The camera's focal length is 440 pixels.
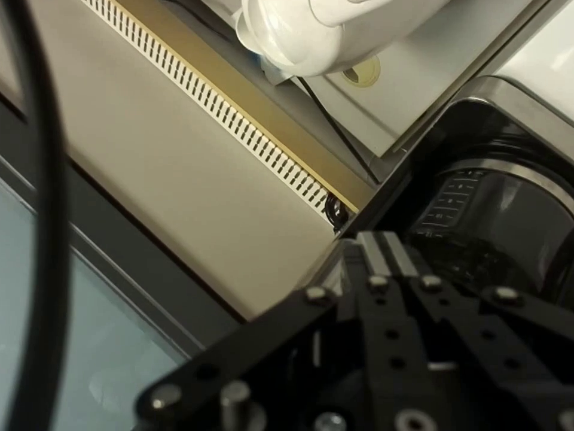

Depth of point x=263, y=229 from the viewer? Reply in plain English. It's 0.687 m away.
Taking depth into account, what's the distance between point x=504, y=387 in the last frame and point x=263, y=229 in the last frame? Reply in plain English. That's roughly 0.611 m.
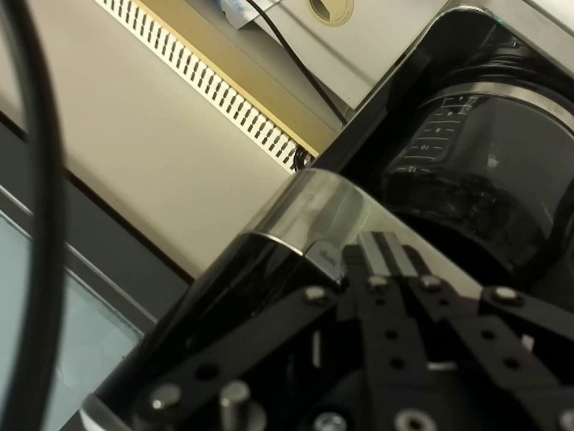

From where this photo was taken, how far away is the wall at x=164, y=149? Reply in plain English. 0.615 m, roughly.
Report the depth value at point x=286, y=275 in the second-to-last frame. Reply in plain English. 0.662 m, roughly.
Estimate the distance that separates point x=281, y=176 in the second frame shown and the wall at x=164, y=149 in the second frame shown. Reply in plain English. They're about 0.167 m apart.
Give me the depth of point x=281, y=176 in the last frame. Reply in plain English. 0.635 m from the camera.
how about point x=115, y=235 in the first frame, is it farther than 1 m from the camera No.
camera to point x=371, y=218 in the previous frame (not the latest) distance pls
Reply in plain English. Close to 0.347 m.
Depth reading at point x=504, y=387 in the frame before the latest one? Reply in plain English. 0.080 m from the camera.
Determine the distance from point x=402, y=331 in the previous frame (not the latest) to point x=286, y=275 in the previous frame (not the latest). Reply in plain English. My estimate is 0.569 m.
